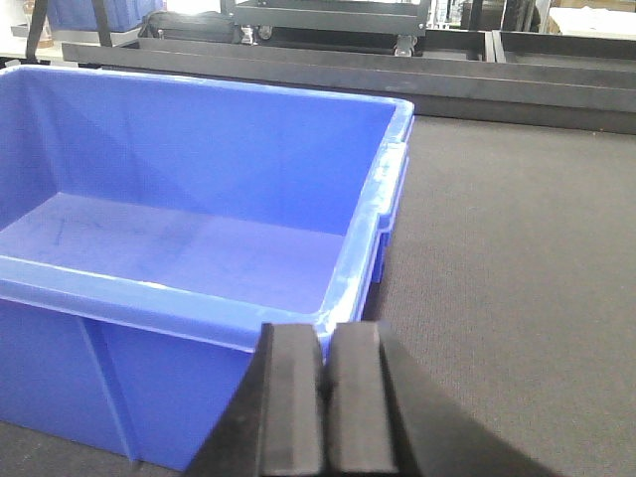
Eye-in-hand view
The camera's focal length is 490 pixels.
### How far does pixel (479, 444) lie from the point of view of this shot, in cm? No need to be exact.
7 cm

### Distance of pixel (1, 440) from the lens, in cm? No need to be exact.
34 cm

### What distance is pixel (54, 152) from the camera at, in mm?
601 mm

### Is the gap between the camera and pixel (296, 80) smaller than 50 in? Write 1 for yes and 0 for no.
1

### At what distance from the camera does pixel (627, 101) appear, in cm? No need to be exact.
85 cm

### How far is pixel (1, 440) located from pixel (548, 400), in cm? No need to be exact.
40 cm

